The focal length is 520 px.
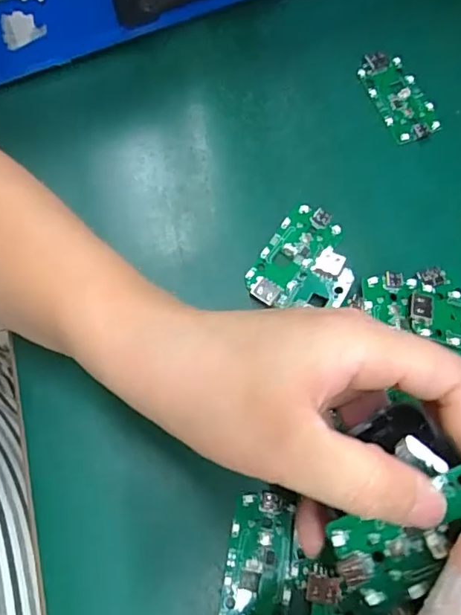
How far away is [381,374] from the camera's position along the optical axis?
161 mm

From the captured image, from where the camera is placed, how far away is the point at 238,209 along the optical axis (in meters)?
0.290

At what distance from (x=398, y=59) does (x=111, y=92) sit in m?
0.182

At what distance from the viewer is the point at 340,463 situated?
0.479 ft

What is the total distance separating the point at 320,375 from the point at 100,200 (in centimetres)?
18.9

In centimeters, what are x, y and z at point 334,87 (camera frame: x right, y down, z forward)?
(6.5, -13.6, 32.2)

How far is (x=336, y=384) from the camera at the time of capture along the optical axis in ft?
0.517

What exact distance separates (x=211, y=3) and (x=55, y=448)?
0.276 metres

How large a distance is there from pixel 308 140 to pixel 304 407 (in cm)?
20.6

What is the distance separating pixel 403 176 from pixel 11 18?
9.12 inches

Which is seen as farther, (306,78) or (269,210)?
(306,78)

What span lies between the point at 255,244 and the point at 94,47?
0.524 feet

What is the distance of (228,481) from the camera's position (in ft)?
0.797

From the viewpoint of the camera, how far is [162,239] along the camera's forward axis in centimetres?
28.4

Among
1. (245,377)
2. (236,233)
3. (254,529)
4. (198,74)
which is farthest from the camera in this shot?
(198,74)

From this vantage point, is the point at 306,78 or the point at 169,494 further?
the point at 306,78

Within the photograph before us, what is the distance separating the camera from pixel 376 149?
0.311 m

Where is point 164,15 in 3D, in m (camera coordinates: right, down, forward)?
(-0.040, -0.176, 0.313)

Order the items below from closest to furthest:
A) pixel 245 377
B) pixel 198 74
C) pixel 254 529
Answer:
pixel 245 377
pixel 254 529
pixel 198 74

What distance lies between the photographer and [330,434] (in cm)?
15.0

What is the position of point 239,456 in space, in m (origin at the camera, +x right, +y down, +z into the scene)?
(0.003, 0.044, 0.153)

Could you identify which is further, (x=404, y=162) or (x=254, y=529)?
(x=404, y=162)

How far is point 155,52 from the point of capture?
0.326 metres
